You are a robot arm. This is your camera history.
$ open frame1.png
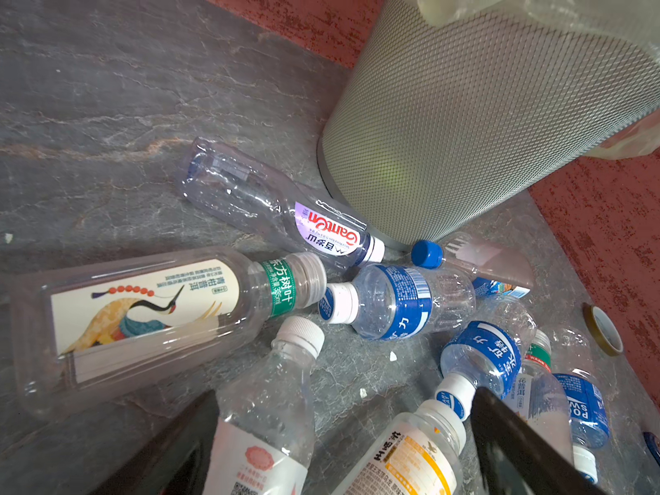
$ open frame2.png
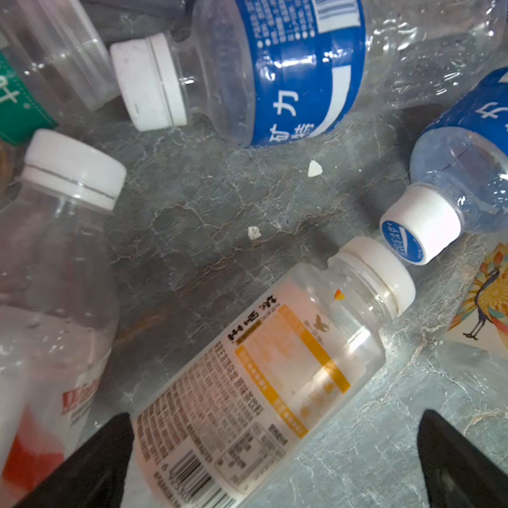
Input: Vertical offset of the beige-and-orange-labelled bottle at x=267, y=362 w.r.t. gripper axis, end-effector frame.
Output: That's 0.003 metres up, gripper frame.
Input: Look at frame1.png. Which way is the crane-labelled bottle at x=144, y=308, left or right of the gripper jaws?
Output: Left, that's it.
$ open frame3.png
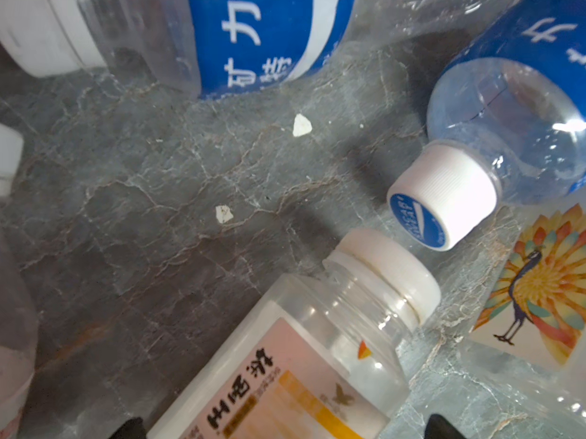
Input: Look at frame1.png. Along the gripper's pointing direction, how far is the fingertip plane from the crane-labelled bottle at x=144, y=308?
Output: 0.048 metres in the pointing direction.
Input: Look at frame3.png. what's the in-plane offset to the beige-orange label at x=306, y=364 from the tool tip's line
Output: Correction is 0.007 metres right and 0.024 metres up.
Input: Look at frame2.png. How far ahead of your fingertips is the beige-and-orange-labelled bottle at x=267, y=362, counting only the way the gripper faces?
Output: Around 0.024 metres to go.
